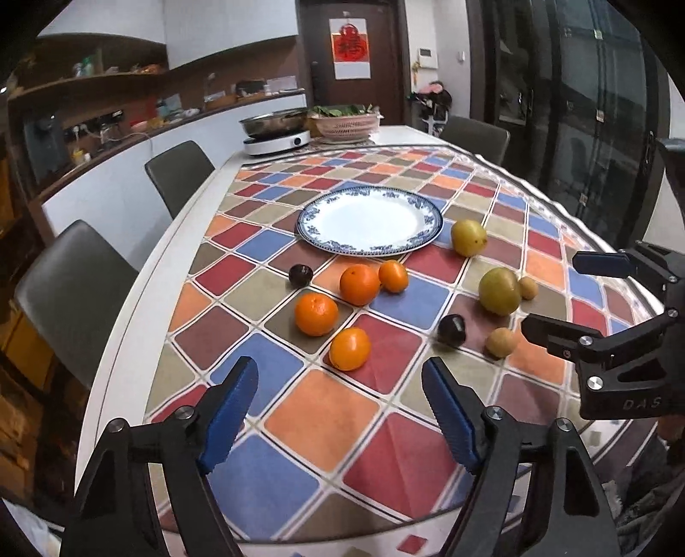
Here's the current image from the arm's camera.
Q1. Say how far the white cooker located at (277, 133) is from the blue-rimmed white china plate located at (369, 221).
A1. 24.8 inches

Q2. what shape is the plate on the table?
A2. oval

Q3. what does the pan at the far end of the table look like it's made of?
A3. shiny metal

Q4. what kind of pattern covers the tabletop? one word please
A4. checkered

